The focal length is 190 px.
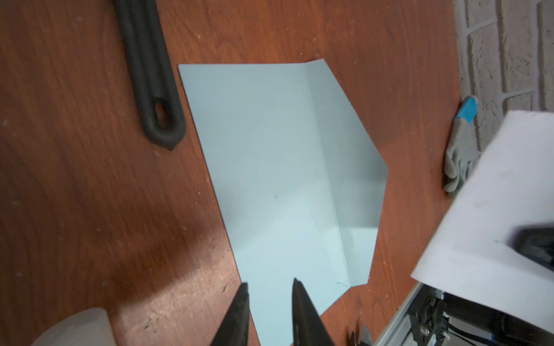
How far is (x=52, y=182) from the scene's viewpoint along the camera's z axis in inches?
3.74

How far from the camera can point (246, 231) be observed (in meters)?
0.15

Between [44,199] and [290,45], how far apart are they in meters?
0.19

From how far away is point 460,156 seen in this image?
0.38 metres

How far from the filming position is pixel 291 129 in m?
0.17

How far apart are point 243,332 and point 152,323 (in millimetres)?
82

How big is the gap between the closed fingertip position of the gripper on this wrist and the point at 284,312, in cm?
9.4

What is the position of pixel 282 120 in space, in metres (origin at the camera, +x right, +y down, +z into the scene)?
(0.009, -0.049, 0.169)

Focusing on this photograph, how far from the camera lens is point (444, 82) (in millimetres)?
380

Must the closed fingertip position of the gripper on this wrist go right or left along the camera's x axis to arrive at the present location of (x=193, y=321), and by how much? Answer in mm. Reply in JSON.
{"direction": "left", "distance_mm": 51}

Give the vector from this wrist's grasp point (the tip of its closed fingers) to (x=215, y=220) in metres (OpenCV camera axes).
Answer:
(-0.039, -0.025, 0.043)

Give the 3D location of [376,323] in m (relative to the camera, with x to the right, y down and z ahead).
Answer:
(0.134, 0.171, 0.250)

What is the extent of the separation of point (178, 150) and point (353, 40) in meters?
0.23

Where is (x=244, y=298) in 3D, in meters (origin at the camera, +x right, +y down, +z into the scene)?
(-0.011, 0.046, 0.082)

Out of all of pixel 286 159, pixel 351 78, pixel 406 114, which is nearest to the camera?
pixel 286 159

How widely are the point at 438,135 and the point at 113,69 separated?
0.47 m

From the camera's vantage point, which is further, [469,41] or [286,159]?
[469,41]

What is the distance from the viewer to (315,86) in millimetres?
190

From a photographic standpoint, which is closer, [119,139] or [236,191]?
[119,139]

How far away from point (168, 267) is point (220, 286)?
38 mm

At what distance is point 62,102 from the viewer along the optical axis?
0.319ft

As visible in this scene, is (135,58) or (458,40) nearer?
(135,58)

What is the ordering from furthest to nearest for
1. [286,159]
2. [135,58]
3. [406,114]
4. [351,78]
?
[406,114] → [351,78] → [286,159] → [135,58]

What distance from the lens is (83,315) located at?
0.10 meters

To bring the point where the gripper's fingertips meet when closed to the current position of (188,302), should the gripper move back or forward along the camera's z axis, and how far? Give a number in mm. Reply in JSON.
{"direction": "forward", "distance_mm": 33}

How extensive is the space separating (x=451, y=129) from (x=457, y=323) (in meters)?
0.33

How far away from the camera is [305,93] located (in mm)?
183
